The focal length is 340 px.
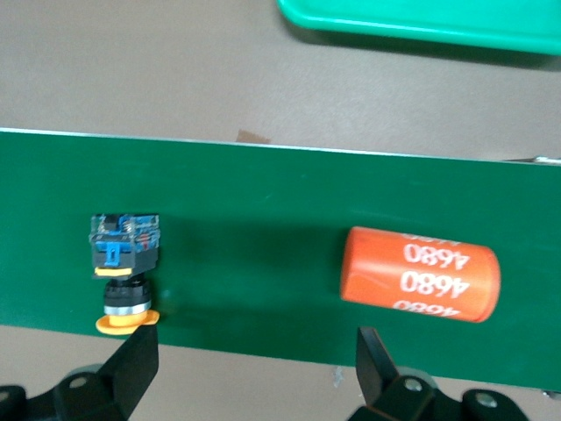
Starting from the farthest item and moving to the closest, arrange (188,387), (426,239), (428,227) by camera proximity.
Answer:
(188,387)
(428,227)
(426,239)

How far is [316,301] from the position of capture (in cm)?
23.3

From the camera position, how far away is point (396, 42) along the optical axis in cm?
27.2

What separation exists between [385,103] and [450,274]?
0.517 ft

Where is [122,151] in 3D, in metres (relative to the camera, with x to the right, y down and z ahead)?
(-0.112, -0.042, 0.235)

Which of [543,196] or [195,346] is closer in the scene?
[543,196]

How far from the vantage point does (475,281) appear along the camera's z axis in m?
0.178

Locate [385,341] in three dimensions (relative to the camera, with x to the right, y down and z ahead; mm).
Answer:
(70, 89, 231)

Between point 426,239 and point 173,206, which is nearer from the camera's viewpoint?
point 426,239

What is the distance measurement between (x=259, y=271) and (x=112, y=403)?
0.147 metres

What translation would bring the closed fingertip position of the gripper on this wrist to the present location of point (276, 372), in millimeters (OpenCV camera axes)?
(5, 92, 155)

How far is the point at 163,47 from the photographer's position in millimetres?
292

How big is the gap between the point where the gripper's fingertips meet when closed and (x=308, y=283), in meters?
0.075

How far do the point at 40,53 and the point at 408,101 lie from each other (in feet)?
1.073

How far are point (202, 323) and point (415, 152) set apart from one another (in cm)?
21.6

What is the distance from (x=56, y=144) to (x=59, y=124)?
9.1cm

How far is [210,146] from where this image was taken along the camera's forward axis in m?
0.228

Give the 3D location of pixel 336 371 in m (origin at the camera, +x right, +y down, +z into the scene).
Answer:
(0.049, 0.148, 0.313)

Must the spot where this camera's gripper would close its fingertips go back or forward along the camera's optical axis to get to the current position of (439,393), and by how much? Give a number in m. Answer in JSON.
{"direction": "back", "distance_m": 0.059}

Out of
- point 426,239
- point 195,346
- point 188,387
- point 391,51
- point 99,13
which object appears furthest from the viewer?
point 188,387

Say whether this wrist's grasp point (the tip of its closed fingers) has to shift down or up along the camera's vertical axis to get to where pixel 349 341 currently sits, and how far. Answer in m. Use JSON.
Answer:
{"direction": "down", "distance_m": 0.030}

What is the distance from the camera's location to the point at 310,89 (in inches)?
11.16

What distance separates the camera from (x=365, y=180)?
0.721 ft

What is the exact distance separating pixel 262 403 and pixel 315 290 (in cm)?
16.6

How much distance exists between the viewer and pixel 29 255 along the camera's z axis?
9.89 inches

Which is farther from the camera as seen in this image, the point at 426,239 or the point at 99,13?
the point at 99,13

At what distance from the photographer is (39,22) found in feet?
0.985
